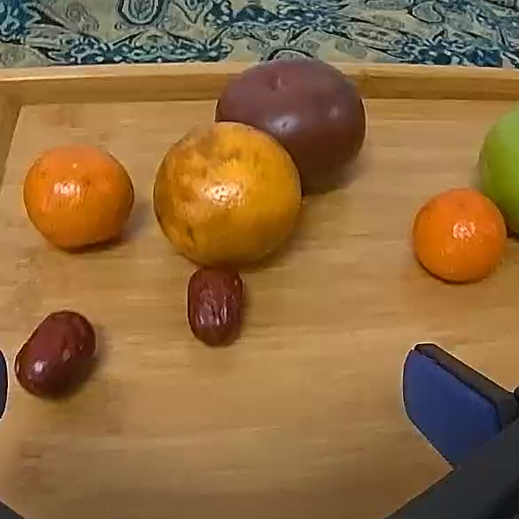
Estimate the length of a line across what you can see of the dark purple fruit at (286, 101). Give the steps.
True size ~ 6.0 cm
Edge pixels: (245, 70), (356, 156)
Apparent size = sqrt((356 - 245)**2 + (156 - 70)**2) = 140 px
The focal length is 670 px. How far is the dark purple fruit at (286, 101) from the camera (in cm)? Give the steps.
Distance = focal length * true size / apparent size = 670 * 6.0 / 140 = 28.7 cm
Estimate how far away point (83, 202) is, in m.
0.240
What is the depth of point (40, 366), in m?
0.197
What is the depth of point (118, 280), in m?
0.248
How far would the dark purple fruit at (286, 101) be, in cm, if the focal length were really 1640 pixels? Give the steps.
Distance = focal length * true size / apparent size = 1640 * 6.0 / 140 = 70.3 cm
